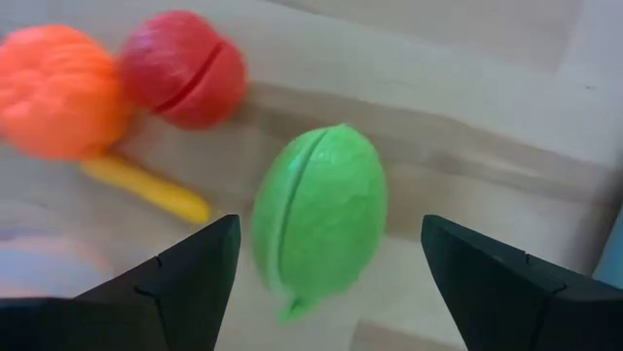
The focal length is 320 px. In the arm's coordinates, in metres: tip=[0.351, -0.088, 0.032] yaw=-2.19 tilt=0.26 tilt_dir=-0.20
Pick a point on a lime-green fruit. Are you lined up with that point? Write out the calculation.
Lime-green fruit: pixel (319, 219)
Spot straight below the gripper: (341, 228)
Offset right in the picture ≈ -0.007 m
Offset up in the picture ≈ 0.003 m
Picture right, in the arm's axes = (cos(yaw), sin(yaw)) = (cos(-2.19), sin(-2.19)) = (-0.580, -0.814)
Picture up, in the arm's axes = (-sin(yaw), cos(yaw)) = (0.814, -0.580)
Move = offset right * picture right + offset up * picture up = -0.007 * (-0.580, -0.814) + 0.003 * (0.814, -0.580) = (0.007, 0.004) m
New position = tip + move = (0.351, -0.088) + (0.007, 0.004) = (0.358, -0.084) m
Length of the move = sqrt(0.007^2 + 0.004^2) = 0.008 m
Lined up (within 0.02 m)? 0.008 < 0.02, so yes
